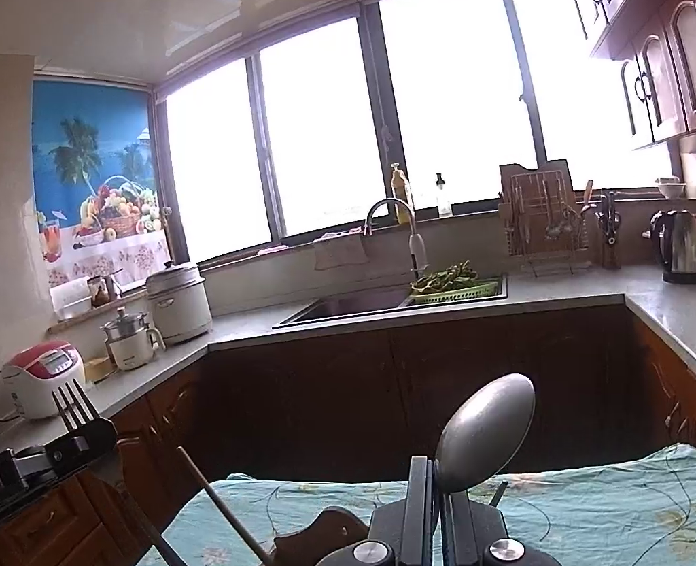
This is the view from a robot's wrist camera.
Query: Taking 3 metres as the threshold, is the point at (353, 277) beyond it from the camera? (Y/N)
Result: N
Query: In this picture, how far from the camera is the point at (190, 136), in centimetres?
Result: 201.6 centimetres
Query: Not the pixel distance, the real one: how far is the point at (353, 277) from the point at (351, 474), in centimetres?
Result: 77.1 centimetres
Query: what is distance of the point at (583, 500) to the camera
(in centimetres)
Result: 34.5 centimetres
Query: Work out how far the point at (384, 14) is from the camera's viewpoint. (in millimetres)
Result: 1620 millimetres
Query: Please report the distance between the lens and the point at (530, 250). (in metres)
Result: 1.301 metres
